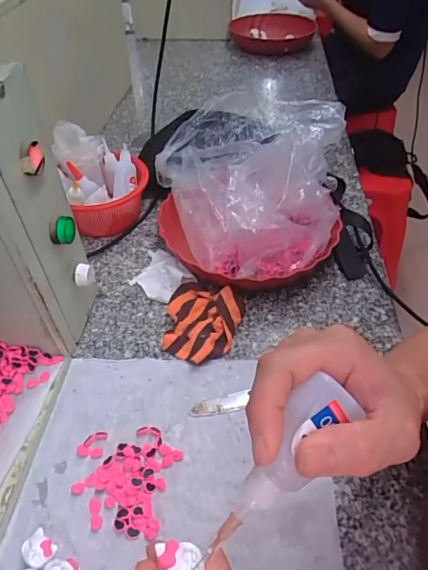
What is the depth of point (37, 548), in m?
0.336
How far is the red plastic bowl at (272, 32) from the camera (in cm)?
119.0
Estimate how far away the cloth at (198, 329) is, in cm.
50.9
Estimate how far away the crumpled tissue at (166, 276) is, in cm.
56.1
